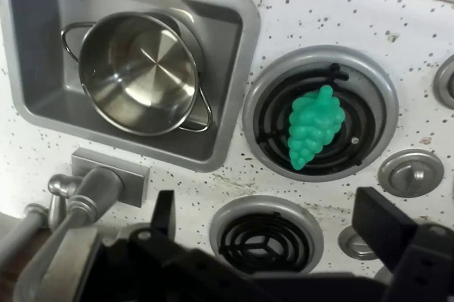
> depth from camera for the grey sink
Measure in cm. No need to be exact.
32cm
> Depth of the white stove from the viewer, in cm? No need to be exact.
29cm
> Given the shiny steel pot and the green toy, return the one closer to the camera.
the green toy
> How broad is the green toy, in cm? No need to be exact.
6cm
